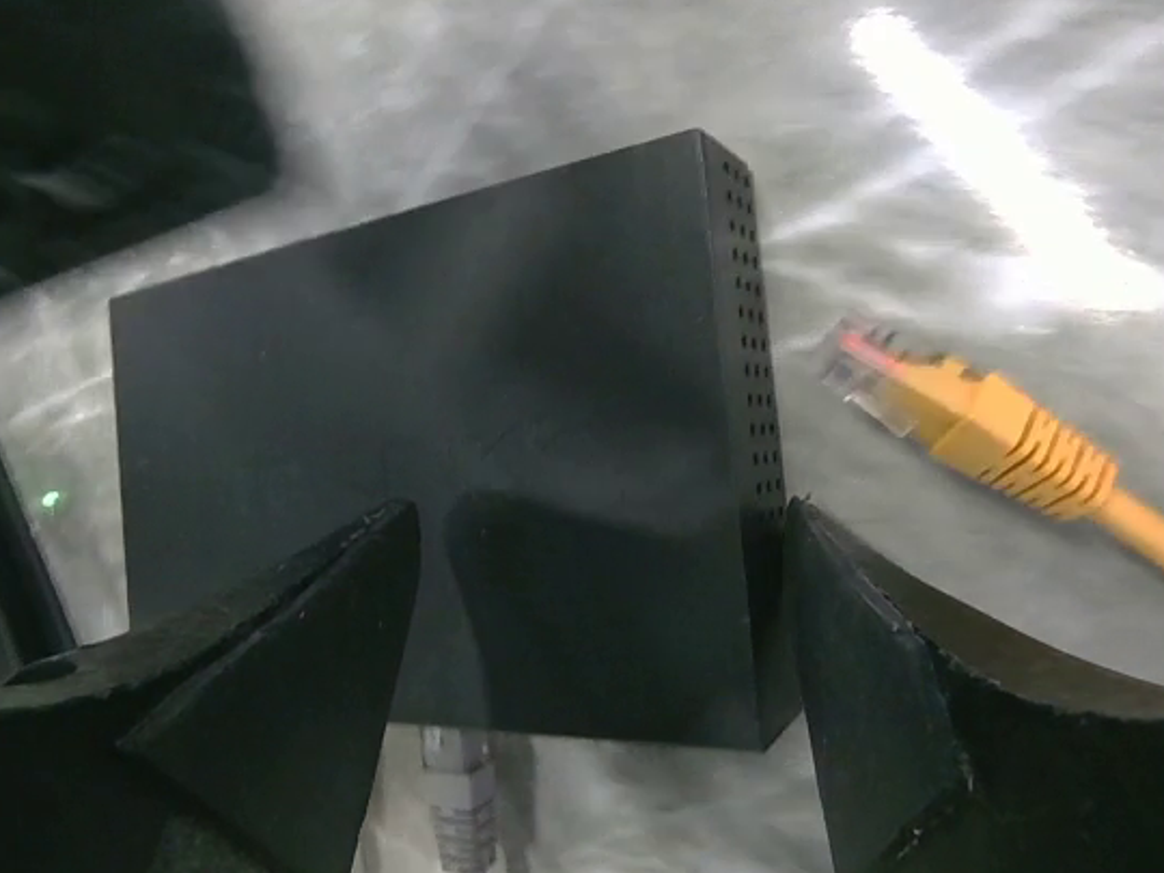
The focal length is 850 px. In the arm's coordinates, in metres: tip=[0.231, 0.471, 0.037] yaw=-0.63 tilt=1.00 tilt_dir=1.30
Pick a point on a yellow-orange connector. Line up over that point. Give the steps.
Yellow-orange connector: at (981, 425)
Spot straight below the gripper: (595, 521)
Gap right in the image: about 0.064 m
Gap up in the image: about 0.016 m
Image right, in the arm's axes = (cos(yaw), sin(yaw)) = (cos(-0.63), sin(-0.63)) = (0.808, -0.589)
Image up, in the arm's axes = (-sin(yaw), cos(yaw)) = (0.589, 0.808)
Move = gap right * image right + gap up * image up = 0.064 * (0.808, -0.589) + 0.016 * (0.589, 0.808) = (0.061, -0.025) m
Target = tip + move = (0.231, 0.471) + (0.061, -0.025) = (0.292, 0.446) m
Distance to move = sqrt(0.061^2 + (-0.025)^2) = 0.066 m
Lined up to begin with (within 0.02 m)? 0.066 >= 0.02, so no
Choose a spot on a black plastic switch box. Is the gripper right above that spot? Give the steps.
Black plastic switch box: at (527, 356)
Spot straight below the gripper: (595, 521)
Gap right in the image: about -0.012 m
Gap up in the image: about 0.028 m
Image right, in the arm's axes = (cos(yaw), sin(yaw)) = (cos(-0.63), sin(-0.63)) = (0.808, -0.589)
Image up, in the arm's axes = (-sin(yaw), cos(yaw)) = (0.589, 0.808)
Move = gap right * image right + gap up * image up = -0.012 * (0.808, -0.589) + 0.028 * (0.589, 0.808) = (0.007, 0.030) m
Target = tip + move = (0.231, 0.471) + (0.007, 0.030) = (0.238, 0.501) m
Distance to move = sqrt(0.007^2 + 0.030^2) = 0.031 m
Lined up (within 0.02 m)? 0.031 >= 0.02, so no
